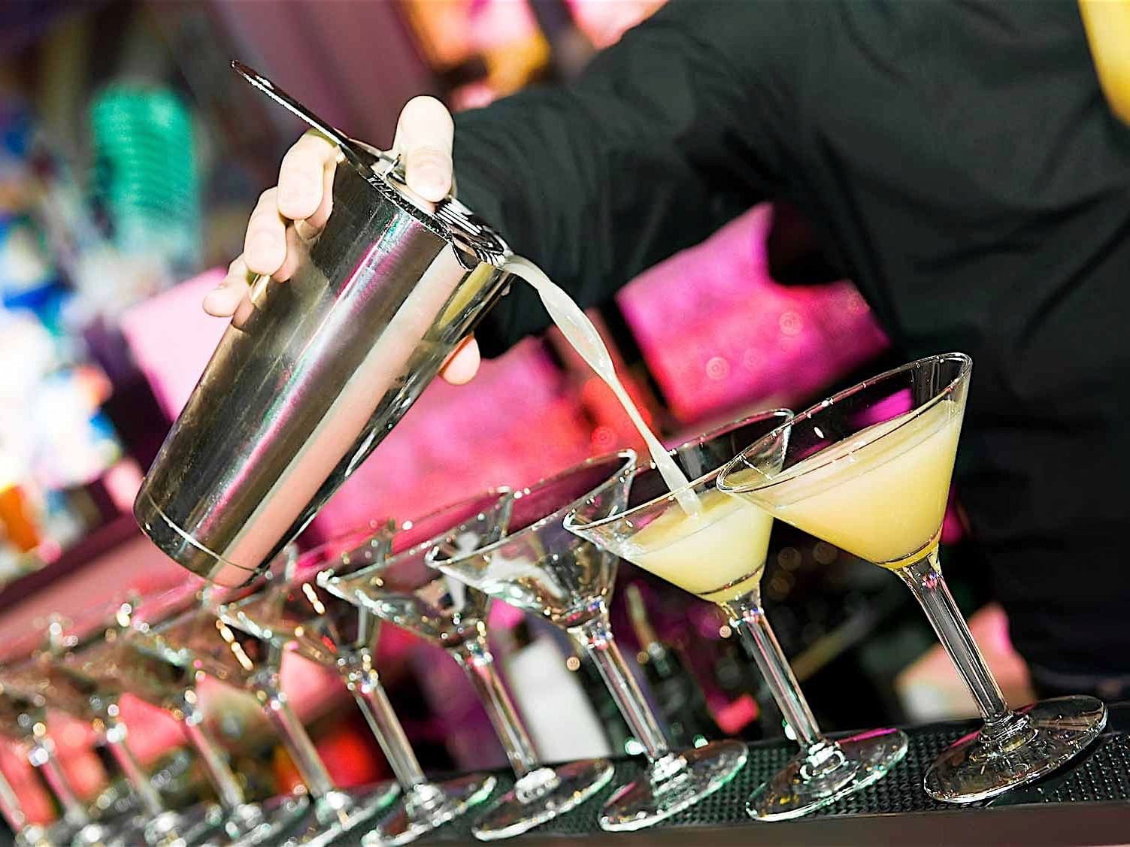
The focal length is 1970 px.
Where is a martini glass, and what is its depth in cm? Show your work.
Pixel: (898, 530)
Endpoints: (833, 397), (1029, 781)
Size in the image = √((1029 − 833)² + (781 − 397)²) = 431 px
Physical size ≈ 15.5 cm
Distance from the camera = focal length × physical size ÷ size in the image = 1970 × 15.5 ÷ 431 = 70.8 cm
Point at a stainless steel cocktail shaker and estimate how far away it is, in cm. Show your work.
Pixel: (319, 367)
Endpoints: (183, 561), (445, 200)
Size in the image = √((445 − 183)² + (561 − 200)²) = 446 px
Physical size ≈ 17.9 cm
Distance from the camera = focal length × physical size ÷ size in the image = 1970 × 17.9 ÷ 446 = 79.1 cm
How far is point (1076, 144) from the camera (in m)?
0.967
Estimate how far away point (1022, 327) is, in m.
0.985
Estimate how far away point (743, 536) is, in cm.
76.3
